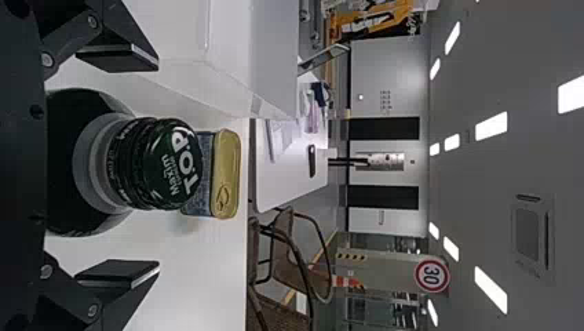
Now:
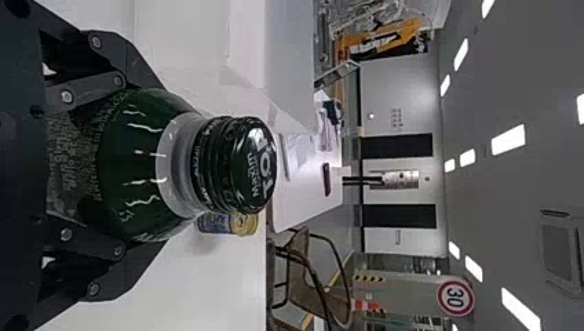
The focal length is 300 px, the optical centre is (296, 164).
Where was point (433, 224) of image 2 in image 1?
[415, 205]
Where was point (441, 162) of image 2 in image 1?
[426, 145]
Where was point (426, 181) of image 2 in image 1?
[411, 164]
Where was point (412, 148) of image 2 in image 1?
[399, 130]
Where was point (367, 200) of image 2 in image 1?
[352, 181]
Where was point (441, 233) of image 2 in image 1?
[422, 214]
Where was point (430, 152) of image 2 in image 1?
[416, 135]
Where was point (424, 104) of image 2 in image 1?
[414, 86]
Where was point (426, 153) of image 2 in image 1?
[412, 136]
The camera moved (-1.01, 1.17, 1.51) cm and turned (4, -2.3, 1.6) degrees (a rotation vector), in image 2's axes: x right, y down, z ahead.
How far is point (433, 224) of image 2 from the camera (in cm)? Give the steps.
Same point in image 1: (415, 205)
Lens distortion: small
With the camera's turn undone = (415, 205) rotated by (-4, 2.3, -1.6) degrees = (432, 224)
Shift in x = 432 - 433 = -1 px, too small to triangulate
Depth ≈ 734.1 cm
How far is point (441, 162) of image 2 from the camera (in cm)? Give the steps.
Same point in image 1: (426, 145)
Lens distortion: small
With the camera's turn undone = (426, 145) rotated by (-4, 2.3, -1.6) degrees = (440, 162)
Shift in x = 440 - 441 = -1 px, too small to triangulate
Depth ≈ 730.2 cm
